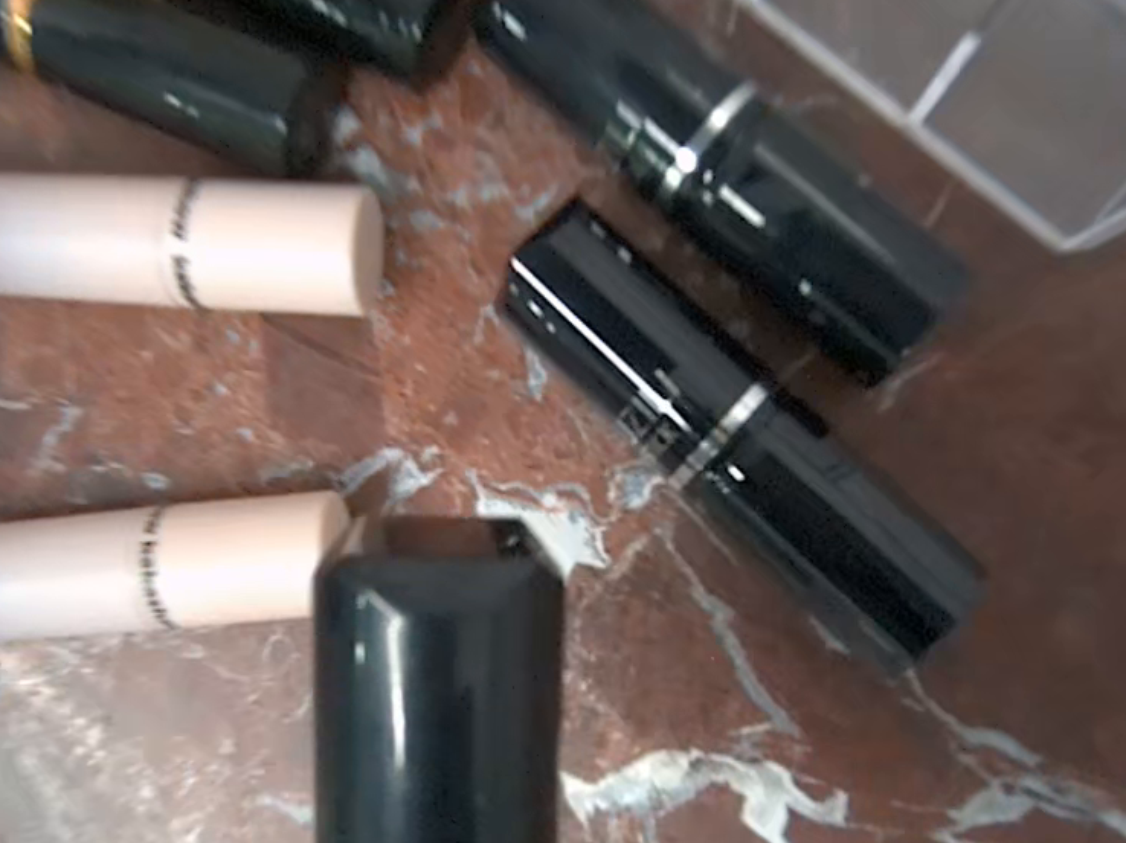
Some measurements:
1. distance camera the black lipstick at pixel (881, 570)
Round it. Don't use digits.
fourteen centimetres
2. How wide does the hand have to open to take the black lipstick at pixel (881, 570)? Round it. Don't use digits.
two centimetres
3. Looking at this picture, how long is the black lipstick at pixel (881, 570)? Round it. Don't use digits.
eight centimetres
